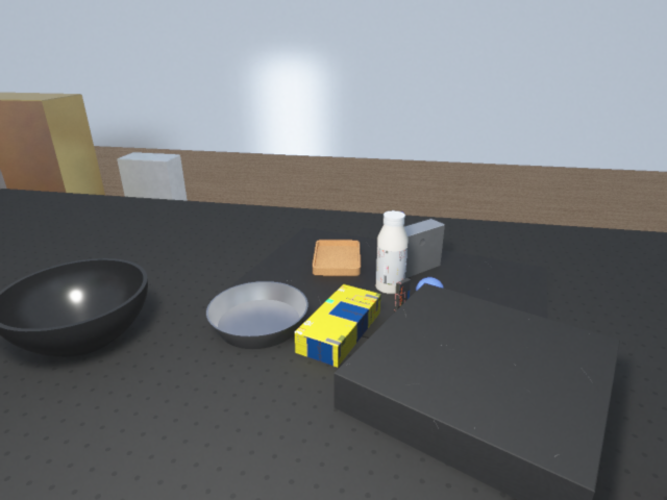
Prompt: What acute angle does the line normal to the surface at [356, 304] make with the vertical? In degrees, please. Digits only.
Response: 0

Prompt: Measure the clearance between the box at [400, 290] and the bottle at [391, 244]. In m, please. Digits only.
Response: 0.045

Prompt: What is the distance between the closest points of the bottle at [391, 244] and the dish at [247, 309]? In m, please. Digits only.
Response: 0.126

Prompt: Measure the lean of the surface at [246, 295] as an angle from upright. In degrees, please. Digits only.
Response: 25

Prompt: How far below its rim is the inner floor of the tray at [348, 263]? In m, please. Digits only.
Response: 0.011

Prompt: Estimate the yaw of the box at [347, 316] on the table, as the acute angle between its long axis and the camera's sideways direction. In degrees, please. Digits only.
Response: 62

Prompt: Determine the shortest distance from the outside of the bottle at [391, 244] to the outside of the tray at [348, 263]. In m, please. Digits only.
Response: 0.038

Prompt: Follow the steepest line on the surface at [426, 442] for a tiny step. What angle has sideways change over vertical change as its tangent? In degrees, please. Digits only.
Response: 0

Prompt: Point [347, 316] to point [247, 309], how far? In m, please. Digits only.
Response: 0.152

